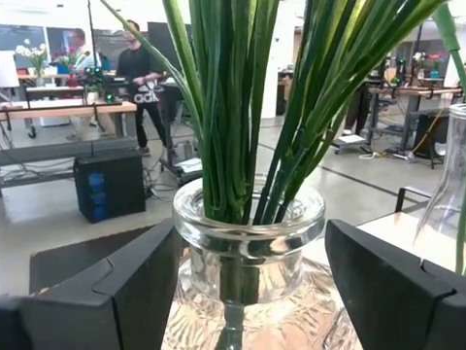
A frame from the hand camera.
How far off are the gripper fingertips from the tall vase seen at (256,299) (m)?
0.024m.
